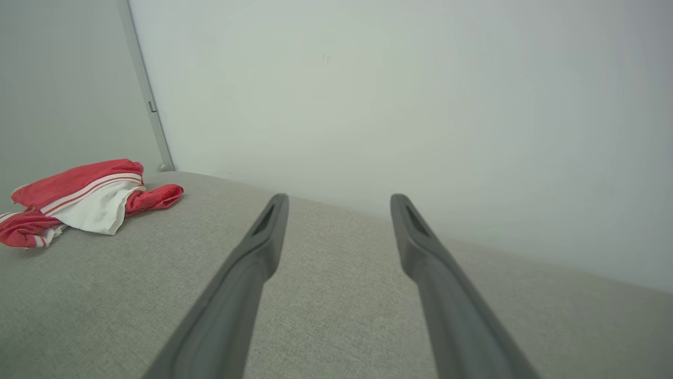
Operator: Quick one: depth of the surface at x=430, y=308?
Robot: Roughly 2.8 inches from the viewpoint.
Operator: What's the camera's distance to the surface at x=455, y=158?
Robot: Looks like 20.7 inches.
Operator: In this image, which is closer: the surface at x=593, y=178 or the surface at x=100, y=133?
Robot: That's the surface at x=593, y=178.
Operator: Who's closer to the camera, the surface at x=121, y=87 or the surface at x=481, y=28?
Robot: That's the surface at x=481, y=28.
